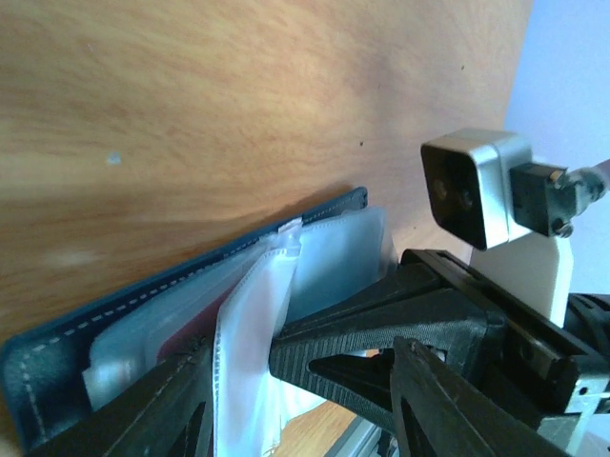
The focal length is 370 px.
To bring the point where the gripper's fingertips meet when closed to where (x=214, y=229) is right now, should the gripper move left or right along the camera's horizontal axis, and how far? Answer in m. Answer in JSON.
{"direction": "left", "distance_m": 0.028}

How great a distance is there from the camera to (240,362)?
115 mm

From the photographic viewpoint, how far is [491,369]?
14.0 cm

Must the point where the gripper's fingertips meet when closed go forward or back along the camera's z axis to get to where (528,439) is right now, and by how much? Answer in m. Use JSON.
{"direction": "back", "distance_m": 0.043}

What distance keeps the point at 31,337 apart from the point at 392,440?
1.298ft

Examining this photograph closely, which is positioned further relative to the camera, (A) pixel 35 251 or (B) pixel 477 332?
(B) pixel 477 332

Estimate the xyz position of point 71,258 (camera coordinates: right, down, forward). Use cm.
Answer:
(-5.0, 0.7, 8.1)

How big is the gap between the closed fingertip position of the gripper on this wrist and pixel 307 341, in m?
0.04

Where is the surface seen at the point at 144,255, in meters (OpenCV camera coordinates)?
(-0.041, 0.008, 0.096)

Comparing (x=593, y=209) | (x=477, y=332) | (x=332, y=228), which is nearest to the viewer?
(x=477, y=332)

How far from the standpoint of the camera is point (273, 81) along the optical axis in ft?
0.40

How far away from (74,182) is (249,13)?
67mm

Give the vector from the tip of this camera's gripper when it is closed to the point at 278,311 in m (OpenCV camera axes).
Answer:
(-0.009, -0.002, 0.041)

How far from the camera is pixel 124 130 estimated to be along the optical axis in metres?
0.08

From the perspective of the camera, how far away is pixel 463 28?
0.29 m

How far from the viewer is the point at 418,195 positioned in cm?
29.2

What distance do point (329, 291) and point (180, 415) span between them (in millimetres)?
95

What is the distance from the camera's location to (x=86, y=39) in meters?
0.07

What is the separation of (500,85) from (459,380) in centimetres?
52.5

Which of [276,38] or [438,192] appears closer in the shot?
[276,38]

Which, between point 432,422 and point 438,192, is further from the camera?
point 438,192

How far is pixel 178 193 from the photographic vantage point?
101mm

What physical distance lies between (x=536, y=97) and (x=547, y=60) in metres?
0.06

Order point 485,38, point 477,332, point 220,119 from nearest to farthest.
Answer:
point 220,119 < point 477,332 < point 485,38

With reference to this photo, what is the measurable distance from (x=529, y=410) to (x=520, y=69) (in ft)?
2.09

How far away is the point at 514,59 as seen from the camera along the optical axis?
535 mm

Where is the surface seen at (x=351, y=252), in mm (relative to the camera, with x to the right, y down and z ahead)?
(23, 13, 173)
